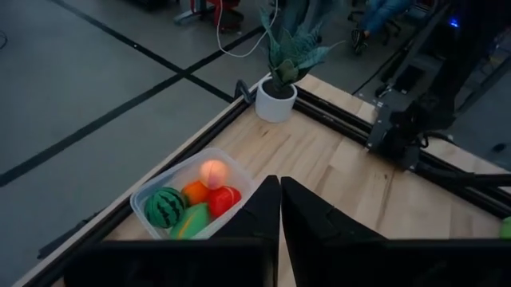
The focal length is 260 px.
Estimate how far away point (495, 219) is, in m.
0.574
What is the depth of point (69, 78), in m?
1.903
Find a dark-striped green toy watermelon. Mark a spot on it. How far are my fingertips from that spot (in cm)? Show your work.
Where the fingertips would meet: pixel (281, 191), depth ≈ 11.0 cm
Dark-striped green toy watermelon: pixel (164, 210), depth ≈ 37.6 cm
Forward = object depth - fingertip depth = 37.6 - 11.0 = 26.6 cm
Right of the fingertips ≈ -14.6 cm
Down from the fingertips ≈ 7.5 cm
Straight-line distance = √(forward² + right² + down²) = √(26.6² + (-14.6)² + 7.5²) = 31.3 cm
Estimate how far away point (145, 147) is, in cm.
160.3
